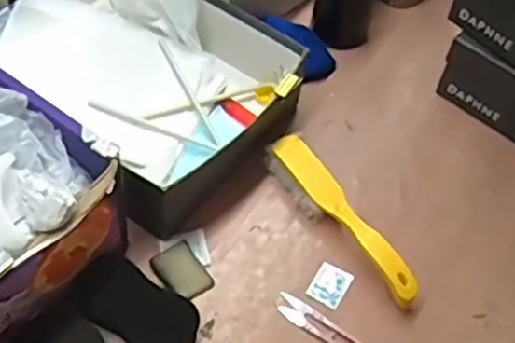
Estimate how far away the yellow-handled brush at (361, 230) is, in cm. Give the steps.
Edges: (280, 139), (415, 297)
Actual size parallel to the image plane ≈ 22.4 cm
Size in pixels = √((415 − 280)² + (297 − 139)²) = 208 px
Focal length ≈ 710 px
Depth = focal length × actual size ÷ size in pixels = 710 × 22.4 ÷ 208 = 76.5 cm
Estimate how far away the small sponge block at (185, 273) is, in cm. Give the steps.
Edges: (165, 249), (198, 295)
Actual size parallel to the image plane ≈ 5.9 cm
Size in pixels = √((198 − 165)² + (295 − 249)²) = 57 px
Depth = focal length × actual size ÷ size in pixels = 710 × 5.9 ÷ 57 = 73.5 cm
